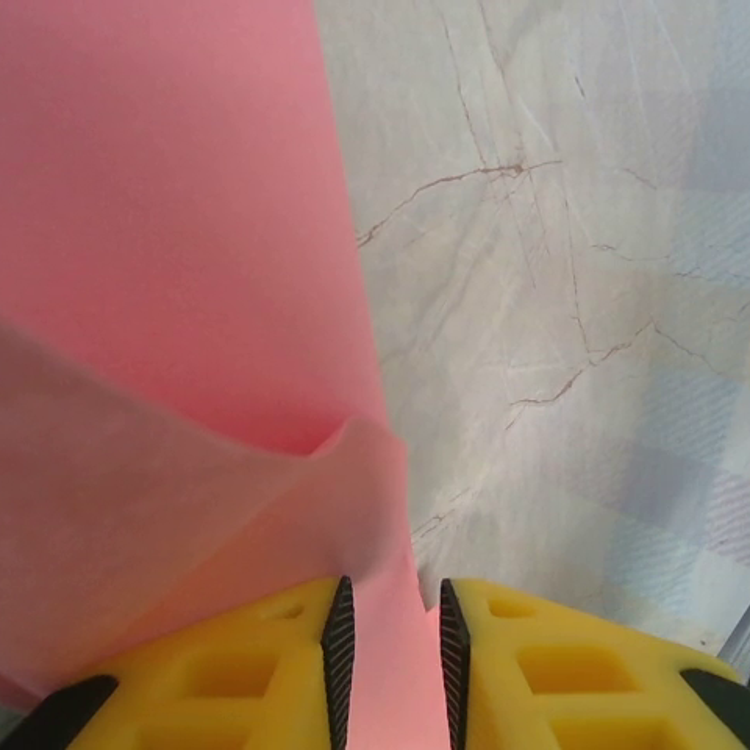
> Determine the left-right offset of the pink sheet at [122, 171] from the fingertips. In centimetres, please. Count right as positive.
-2.6
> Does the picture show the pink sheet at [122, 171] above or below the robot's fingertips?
above
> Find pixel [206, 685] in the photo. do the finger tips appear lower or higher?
higher
